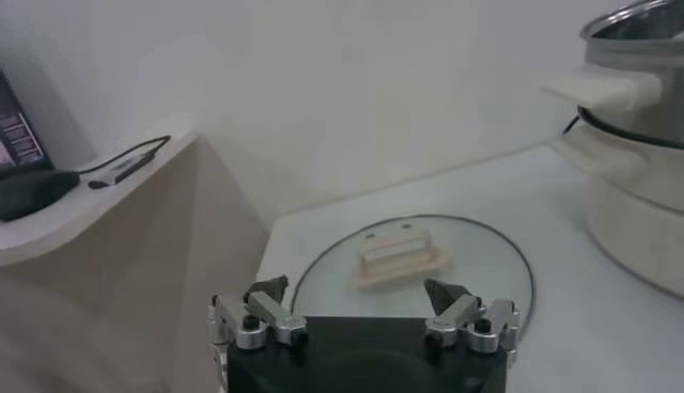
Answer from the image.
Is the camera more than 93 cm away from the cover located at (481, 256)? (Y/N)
N
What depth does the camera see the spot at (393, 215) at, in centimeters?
55.4 cm
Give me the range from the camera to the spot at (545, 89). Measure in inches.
12.0 in
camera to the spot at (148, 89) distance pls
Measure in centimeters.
56.3 cm
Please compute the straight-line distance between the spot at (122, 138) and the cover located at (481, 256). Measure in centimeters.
59.8 cm
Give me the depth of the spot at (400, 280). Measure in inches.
16.5 in
